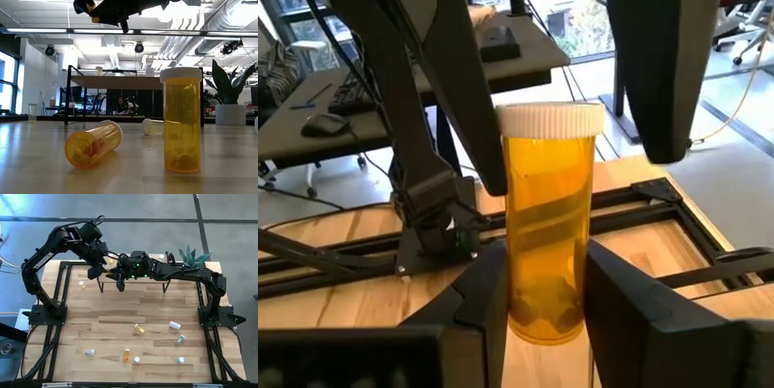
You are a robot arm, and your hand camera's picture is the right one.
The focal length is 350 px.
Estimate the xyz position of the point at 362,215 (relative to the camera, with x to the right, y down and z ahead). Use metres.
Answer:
(-0.290, 0.042, 0.652)

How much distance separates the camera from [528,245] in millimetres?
89

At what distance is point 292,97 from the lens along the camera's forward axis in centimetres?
104.9

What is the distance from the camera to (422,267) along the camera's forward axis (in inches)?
19.79

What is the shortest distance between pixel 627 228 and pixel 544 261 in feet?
1.575

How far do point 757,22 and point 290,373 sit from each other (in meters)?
4.162

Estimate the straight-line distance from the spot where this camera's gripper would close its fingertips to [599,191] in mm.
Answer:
520

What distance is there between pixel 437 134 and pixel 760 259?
870mm

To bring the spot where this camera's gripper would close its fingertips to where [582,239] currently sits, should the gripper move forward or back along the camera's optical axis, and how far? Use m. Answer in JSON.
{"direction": "back", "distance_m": 0.018}

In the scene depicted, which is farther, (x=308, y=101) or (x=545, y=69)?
(x=308, y=101)

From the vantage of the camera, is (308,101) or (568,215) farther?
(308,101)

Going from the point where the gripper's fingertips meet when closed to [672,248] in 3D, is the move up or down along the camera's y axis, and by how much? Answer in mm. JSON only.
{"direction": "down", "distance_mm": 59}

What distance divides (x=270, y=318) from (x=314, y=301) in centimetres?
6.1

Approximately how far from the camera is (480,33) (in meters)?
0.922

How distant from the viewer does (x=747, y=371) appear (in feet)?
0.124

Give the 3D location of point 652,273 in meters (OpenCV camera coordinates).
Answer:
(0.183, 0.106, 0.468)

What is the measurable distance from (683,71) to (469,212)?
0.478m

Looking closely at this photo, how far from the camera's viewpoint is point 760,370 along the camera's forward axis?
36mm

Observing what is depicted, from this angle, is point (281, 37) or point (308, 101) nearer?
point (308, 101)

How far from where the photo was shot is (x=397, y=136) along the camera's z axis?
0.392m

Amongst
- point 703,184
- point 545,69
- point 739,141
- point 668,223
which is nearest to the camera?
point 668,223

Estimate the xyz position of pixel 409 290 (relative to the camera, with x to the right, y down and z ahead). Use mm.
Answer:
(-152, 138, 496)

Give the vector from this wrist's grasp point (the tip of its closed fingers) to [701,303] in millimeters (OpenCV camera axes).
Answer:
(134, 66, 159)

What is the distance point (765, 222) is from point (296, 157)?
1.915m

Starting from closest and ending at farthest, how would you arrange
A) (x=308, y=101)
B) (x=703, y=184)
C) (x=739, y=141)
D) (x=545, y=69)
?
(x=545, y=69)
(x=308, y=101)
(x=703, y=184)
(x=739, y=141)

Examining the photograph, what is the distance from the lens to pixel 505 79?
77.3 centimetres

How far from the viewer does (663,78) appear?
0.085 meters
